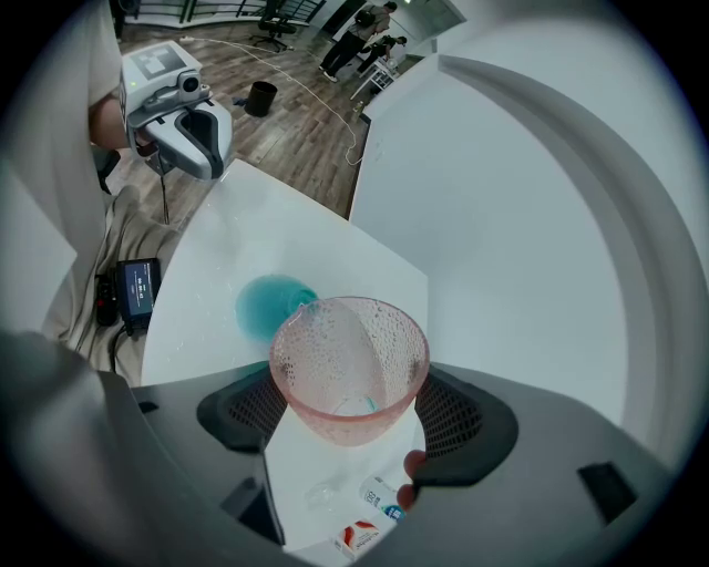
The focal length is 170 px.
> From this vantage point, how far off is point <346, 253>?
approx. 34.7 cm
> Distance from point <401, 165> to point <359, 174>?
approx. 63.8 cm
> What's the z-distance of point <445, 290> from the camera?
approx. 54.6 cm
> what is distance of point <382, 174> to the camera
approx. 118.7 cm
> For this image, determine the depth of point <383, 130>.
approx. 157.5 cm
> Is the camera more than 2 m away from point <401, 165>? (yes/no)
no
